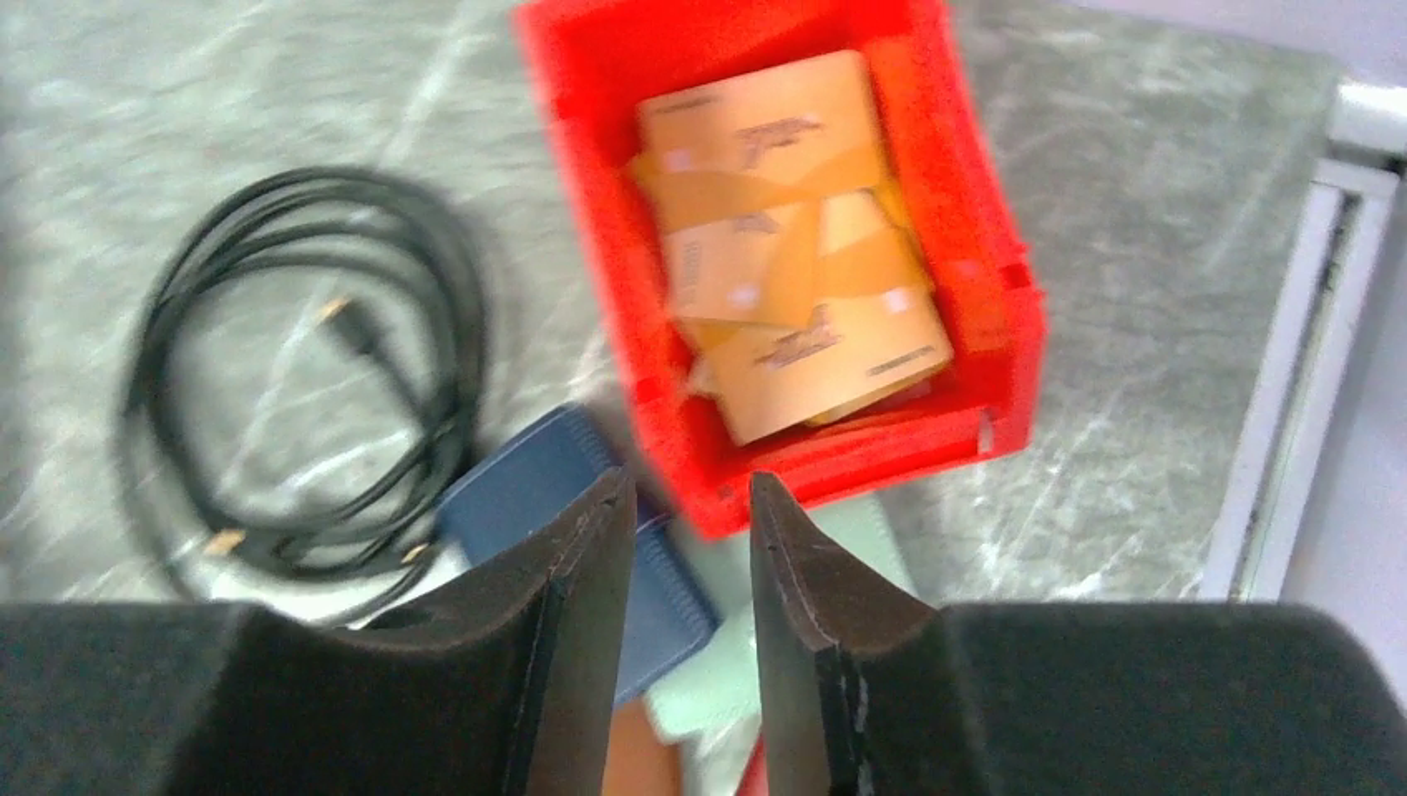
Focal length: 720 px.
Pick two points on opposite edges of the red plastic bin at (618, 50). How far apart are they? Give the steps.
Real size ~ 12.0 cm
Opposite edges: (594, 279), (989, 164)
Size in the image = sqrt((989 - 594)**2 + (279 - 164)**2) = 411 px
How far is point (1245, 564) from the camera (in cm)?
27.9
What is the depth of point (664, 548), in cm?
25.5
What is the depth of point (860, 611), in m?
0.08
